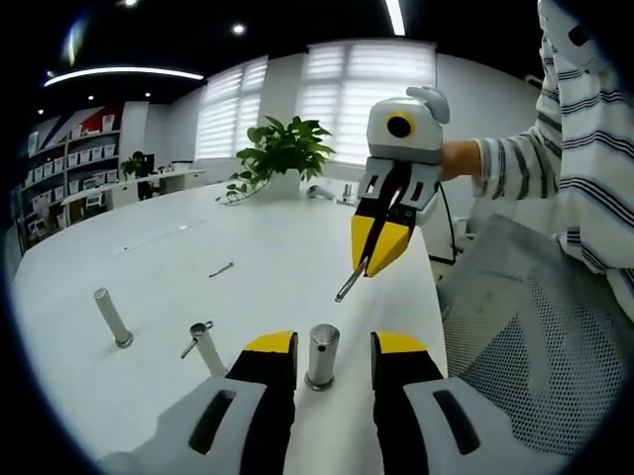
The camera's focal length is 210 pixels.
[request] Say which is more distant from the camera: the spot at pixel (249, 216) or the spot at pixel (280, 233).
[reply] The spot at pixel (249, 216)
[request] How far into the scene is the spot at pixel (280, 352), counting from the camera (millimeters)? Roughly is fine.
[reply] About 80 millimetres
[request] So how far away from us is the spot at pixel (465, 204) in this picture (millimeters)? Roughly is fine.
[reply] About 1953 millimetres
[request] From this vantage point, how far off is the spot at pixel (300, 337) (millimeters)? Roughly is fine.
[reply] About 199 millimetres
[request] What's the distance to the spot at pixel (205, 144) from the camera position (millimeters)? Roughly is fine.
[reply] About 3153 millimetres
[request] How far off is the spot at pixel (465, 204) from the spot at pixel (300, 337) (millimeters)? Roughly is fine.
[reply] About 2369 millimetres
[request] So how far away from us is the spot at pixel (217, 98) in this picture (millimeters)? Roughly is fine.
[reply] About 2798 millimetres
